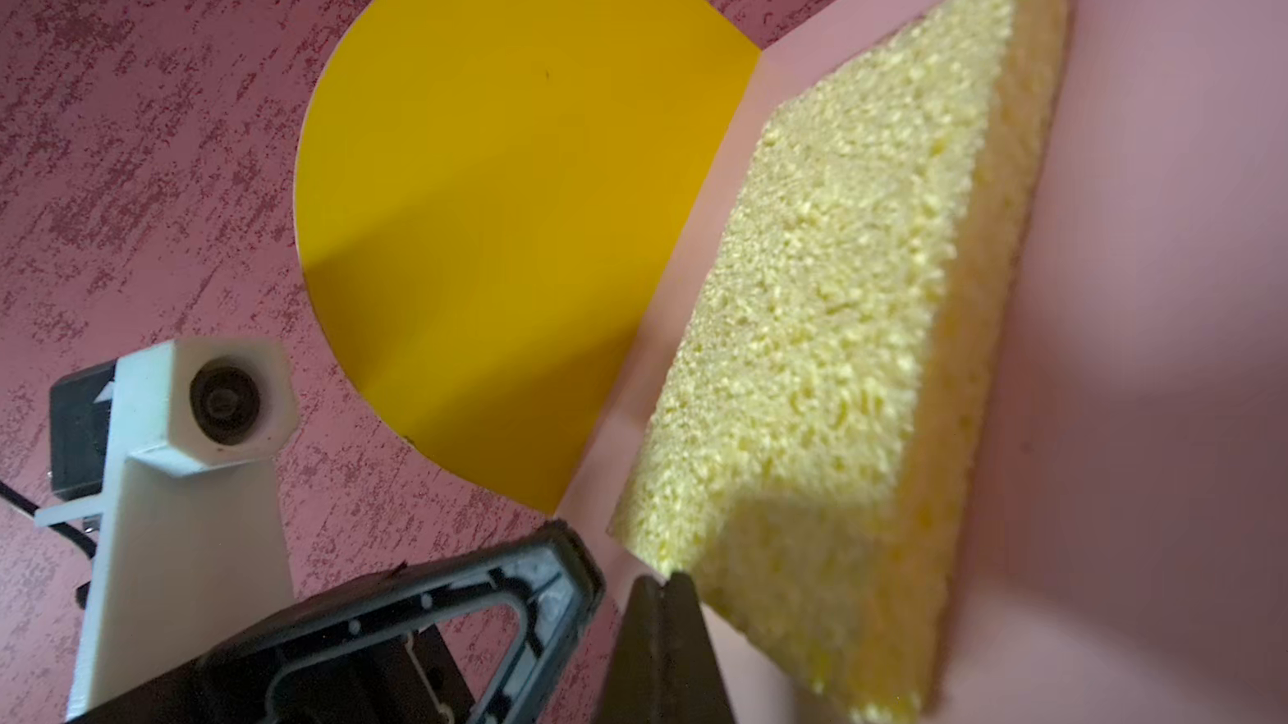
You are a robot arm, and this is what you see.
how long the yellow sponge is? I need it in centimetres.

11.6 cm

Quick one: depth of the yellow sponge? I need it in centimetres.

8.7 cm

